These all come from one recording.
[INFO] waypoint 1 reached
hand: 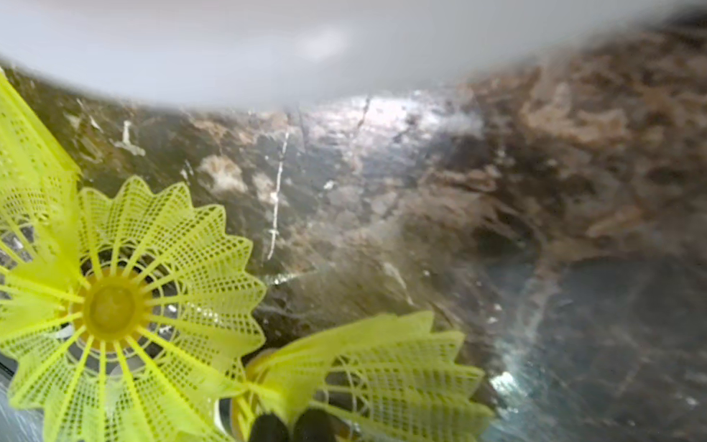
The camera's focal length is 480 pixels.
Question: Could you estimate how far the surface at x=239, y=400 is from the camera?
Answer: The depth is 5.3 inches.

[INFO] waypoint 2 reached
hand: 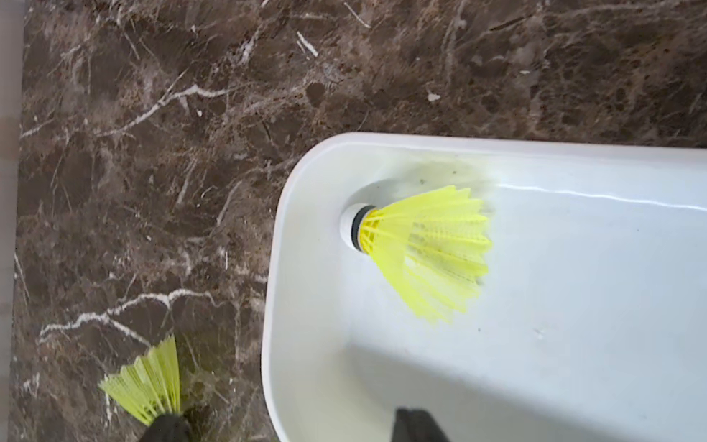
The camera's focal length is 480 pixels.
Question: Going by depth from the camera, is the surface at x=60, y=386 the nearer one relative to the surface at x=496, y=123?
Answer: No

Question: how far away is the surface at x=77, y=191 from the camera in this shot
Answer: Roughly 19.5 inches.

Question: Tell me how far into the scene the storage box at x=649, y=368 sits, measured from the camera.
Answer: Estimated at 9.3 inches.

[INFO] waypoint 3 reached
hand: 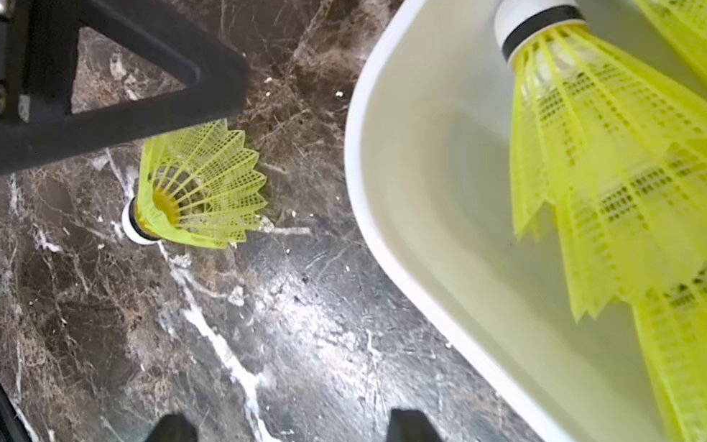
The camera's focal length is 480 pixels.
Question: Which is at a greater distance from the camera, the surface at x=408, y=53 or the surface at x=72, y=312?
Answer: The surface at x=72, y=312 sits farther back.

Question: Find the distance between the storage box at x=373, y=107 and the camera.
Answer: About 5.8 inches from the camera.

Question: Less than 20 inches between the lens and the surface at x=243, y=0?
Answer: Yes

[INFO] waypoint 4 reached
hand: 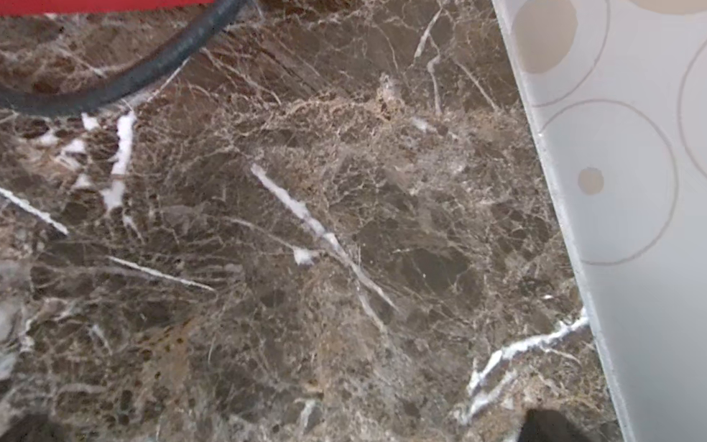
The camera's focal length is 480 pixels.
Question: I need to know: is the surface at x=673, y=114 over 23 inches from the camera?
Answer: No

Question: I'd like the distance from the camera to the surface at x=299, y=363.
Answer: It's roughly 7.7 inches from the lens.

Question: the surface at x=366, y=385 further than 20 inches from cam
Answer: No

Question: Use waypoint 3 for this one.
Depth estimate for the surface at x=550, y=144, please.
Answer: I'd say 6.2 inches.

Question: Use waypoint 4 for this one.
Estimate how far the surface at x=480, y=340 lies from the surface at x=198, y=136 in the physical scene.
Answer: 6.2 inches or so.

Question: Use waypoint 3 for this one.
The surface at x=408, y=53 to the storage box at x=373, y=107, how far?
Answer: ~0.8 inches

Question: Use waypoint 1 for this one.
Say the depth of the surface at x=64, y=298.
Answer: Approximately 5.1 inches.

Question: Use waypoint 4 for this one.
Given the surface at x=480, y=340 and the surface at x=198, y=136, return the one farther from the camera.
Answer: Farther: the surface at x=480, y=340

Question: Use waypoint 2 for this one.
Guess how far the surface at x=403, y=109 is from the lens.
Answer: Estimated at 11.6 inches.

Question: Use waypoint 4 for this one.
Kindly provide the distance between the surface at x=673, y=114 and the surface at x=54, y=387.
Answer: They're about 13.5 inches apart.

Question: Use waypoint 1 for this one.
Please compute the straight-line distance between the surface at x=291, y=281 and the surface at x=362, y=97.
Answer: Just about 2.4 inches.

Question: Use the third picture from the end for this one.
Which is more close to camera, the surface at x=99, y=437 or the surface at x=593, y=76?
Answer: The surface at x=593, y=76 is in front.

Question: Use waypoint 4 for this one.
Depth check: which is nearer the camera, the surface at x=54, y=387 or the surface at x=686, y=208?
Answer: The surface at x=54, y=387, I think.

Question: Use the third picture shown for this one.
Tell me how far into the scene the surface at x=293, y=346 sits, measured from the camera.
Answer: It's 9.4 inches away.

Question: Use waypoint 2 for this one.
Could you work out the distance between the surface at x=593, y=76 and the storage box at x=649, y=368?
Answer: Close to 4.9 inches.

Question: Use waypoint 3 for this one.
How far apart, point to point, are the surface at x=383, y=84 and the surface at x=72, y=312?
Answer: Close to 10.3 inches.

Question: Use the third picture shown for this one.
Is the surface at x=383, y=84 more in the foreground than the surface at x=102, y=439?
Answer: Yes

